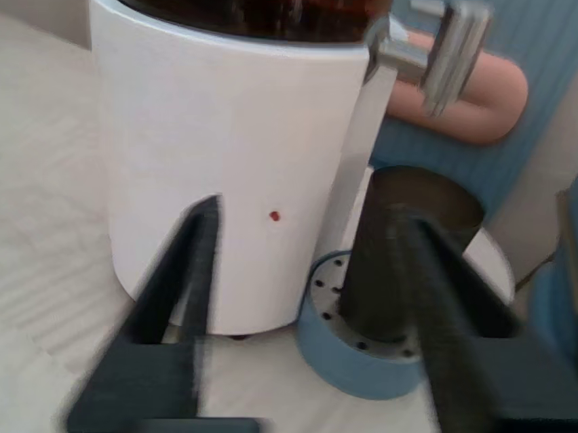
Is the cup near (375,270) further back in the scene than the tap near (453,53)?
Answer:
Yes.
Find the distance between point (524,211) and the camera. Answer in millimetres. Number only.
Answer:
1220
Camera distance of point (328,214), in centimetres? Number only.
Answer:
33.0
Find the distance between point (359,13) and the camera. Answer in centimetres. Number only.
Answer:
25.3
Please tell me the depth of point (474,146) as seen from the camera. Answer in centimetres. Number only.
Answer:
117.4
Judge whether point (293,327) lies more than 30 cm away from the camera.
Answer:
Yes.
